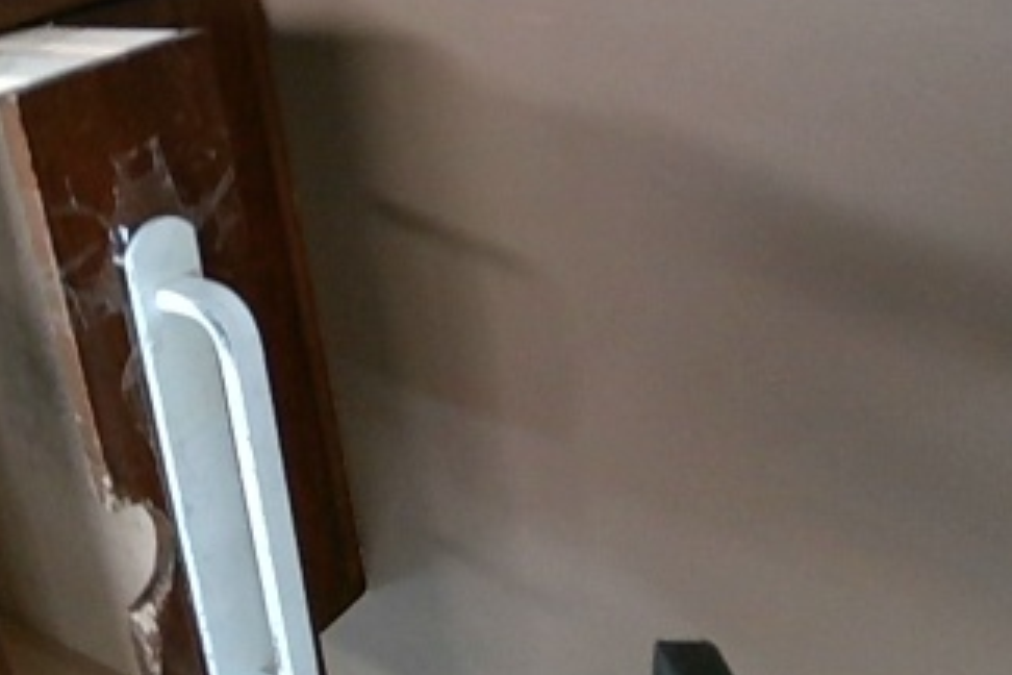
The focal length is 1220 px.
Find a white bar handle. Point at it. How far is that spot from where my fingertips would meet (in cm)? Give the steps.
Where the fingertips would meet: at (285, 597), depth ≈ 16.3 cm
White bar handle: at (217, 489), depth ≈ 41.6 cm
Ahead = object depth − fingertip depth = 41.6 − 16.3 = 25.3 cm
Right of the fingertips ≈ -4.2 cm
Down from the fingertips ≈ 4.4 cm
Total distance = √(ahead² + right² + down²) = √(25.3² + (-4.2)² + 4.4²) = 26.0 cm
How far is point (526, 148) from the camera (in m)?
0.480
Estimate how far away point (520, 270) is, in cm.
50.5
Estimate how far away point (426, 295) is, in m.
0.544
